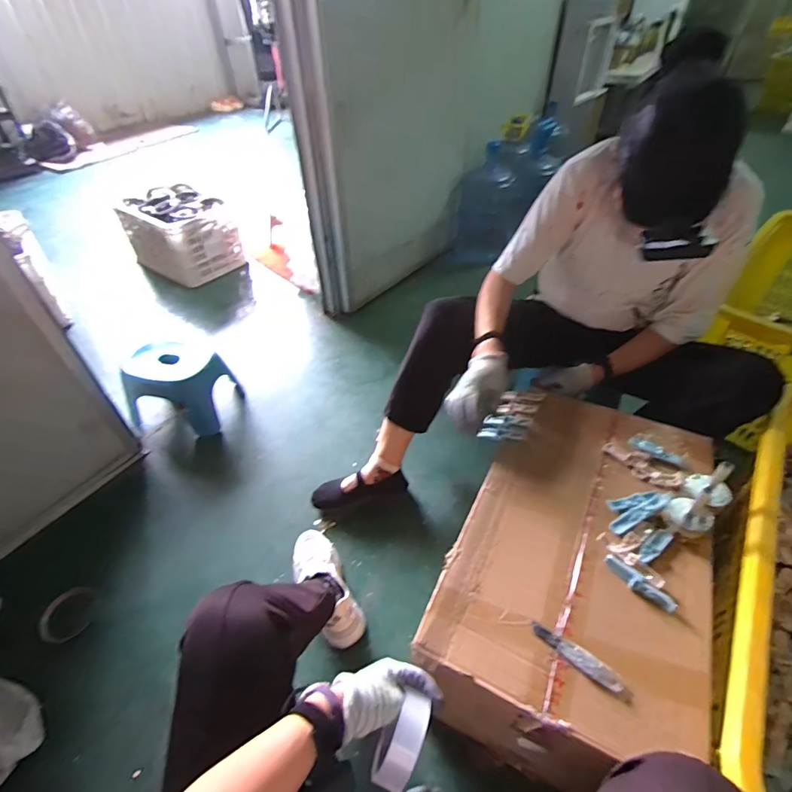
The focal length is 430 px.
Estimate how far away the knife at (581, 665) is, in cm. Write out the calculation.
Edge pixels: (532, 623), (630, 696)
True size across the line of sight ~ 16.2 cm
Size in the image = sqrt((630 - 532)**2 + (696 - 623)**2) = 122 px
Distance from the camera = focal length * true size / size in the image = 430 * 16.2 / 122 = 57.1 cm
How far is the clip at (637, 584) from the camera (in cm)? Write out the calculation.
Edge pixels: (604, 560), (677, 609)
True size across the line of sight ~ 12.9 cm
Size in the image = sqrt((677 - 604)**2 + (609 - 560)**2) = 88 px
Distance from the camera = focal length * true size / size in the image = 430 * 12.9 / 88 = 63.0 cm
